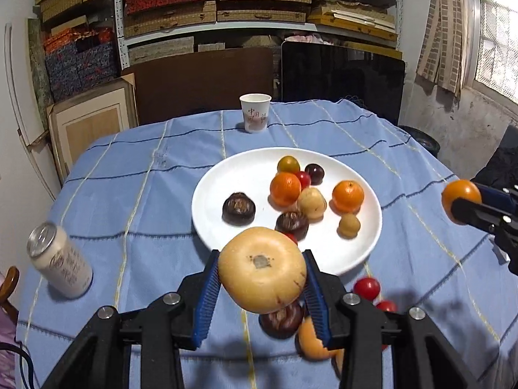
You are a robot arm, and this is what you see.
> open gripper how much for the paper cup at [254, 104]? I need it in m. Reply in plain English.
It measures about 0.058 metres.
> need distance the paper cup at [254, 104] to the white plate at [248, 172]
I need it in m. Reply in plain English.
About 0.192 metres.
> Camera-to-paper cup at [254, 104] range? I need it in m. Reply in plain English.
Depth: 0.469 metres.
